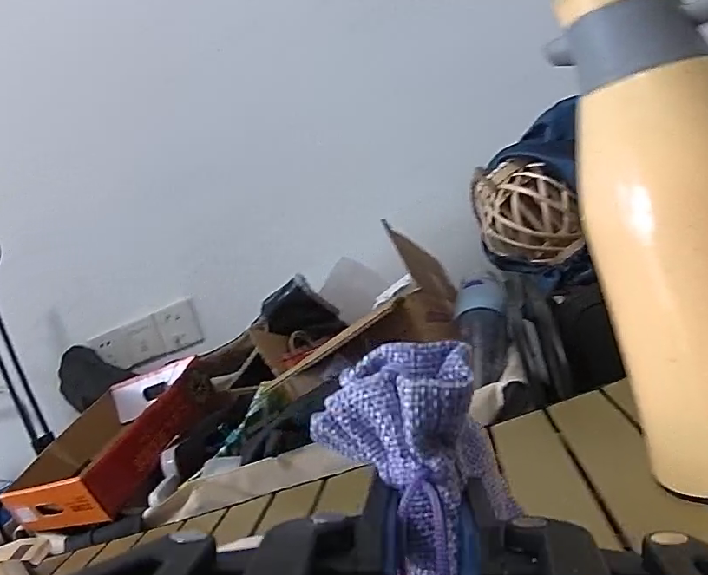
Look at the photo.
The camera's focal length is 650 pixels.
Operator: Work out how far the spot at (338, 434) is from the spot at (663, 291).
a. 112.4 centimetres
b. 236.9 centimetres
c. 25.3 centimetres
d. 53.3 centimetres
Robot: c
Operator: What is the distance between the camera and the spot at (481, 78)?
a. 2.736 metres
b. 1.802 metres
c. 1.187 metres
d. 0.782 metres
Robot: c
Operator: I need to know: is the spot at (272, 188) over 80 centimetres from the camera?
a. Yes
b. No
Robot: a
